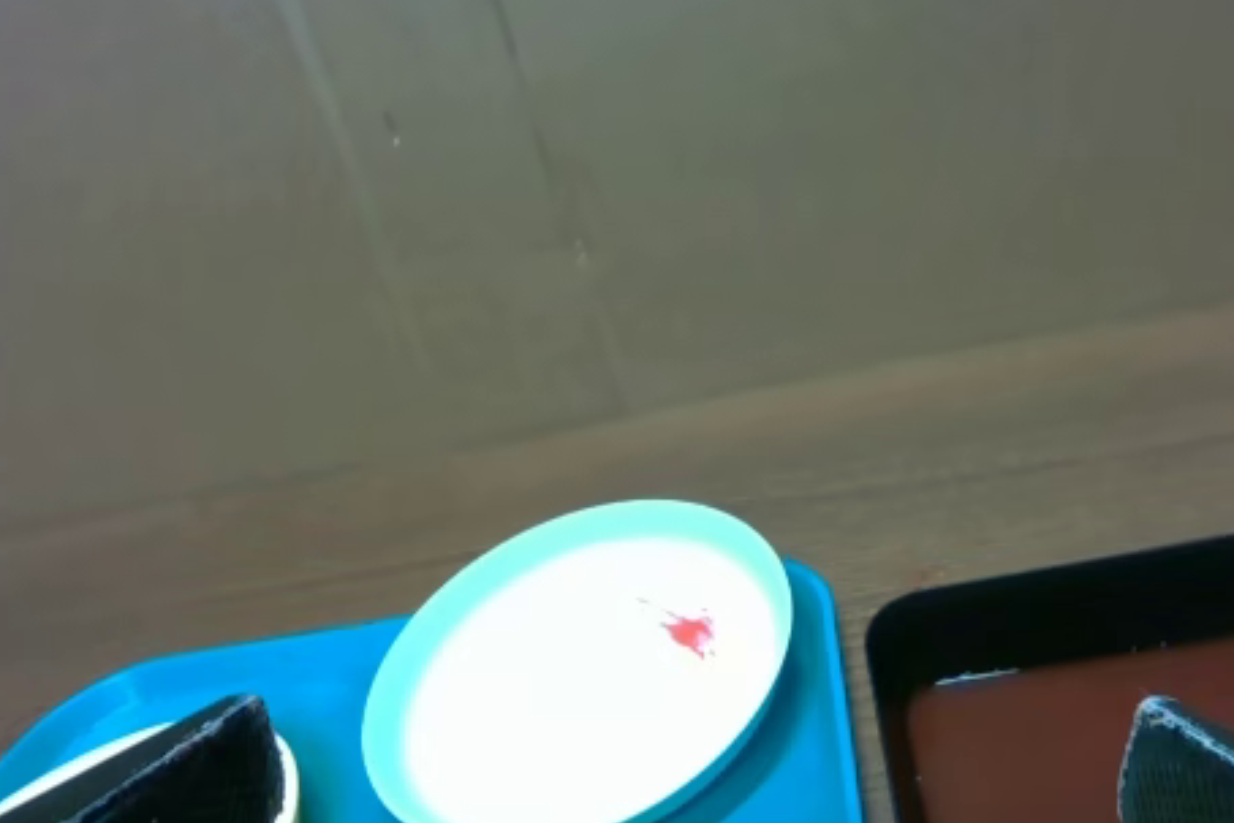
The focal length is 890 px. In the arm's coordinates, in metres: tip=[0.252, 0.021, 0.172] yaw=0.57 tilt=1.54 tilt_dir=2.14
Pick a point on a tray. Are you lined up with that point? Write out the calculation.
Tray: at (773, 816)
Going straight down, the gripper lands: below the picture
Gap right in the picture: about -0.021 m
Gap up in the picture: about 0.143 m
Picture right, in the arm's axes = (cos(yaw), sin(yaw)) = (cos(0.57), sin(0.57)) = (0.842, 0.540)
Picture up, in the arm's axes = (-sin(yaw), cos(yaw)) = (-0.540, 0.842)
Move = gap right * picture right + gap up * picture up = -0.021 * (0.842, 0.540) + 0.143 * (-0.540, 0.842) = (-0.095, 0.109) m
Goal = tip + move = (0.252, 0.021) + (-0.095, 0.109) = (0.157, 0.130) m
Distance to move = sqrt((-0.095)^2 + 0.109^2) = 0.145 m
Lined up (within 0.02 m)? 0.145 >= 0.02, so no
